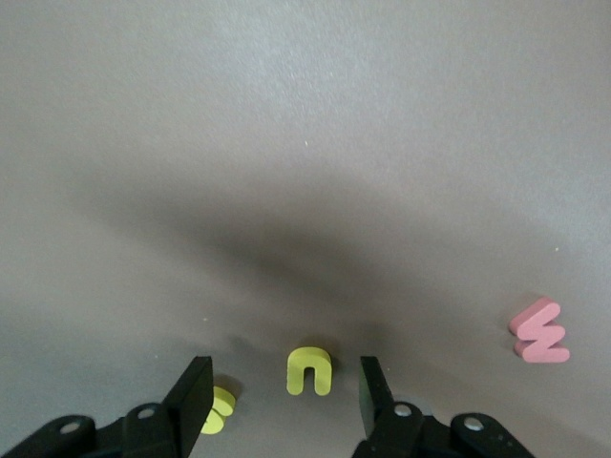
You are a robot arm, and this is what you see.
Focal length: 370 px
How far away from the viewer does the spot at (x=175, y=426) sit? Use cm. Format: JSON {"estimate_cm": 11.8}
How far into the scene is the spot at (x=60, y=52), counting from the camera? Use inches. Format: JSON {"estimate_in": 6.1}
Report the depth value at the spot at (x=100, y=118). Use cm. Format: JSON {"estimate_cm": 16.2}
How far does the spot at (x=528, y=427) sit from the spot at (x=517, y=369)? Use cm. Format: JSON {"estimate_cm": 4.1}
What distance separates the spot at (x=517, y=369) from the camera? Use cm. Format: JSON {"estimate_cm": 20.1}
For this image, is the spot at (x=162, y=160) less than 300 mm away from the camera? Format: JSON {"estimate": true}
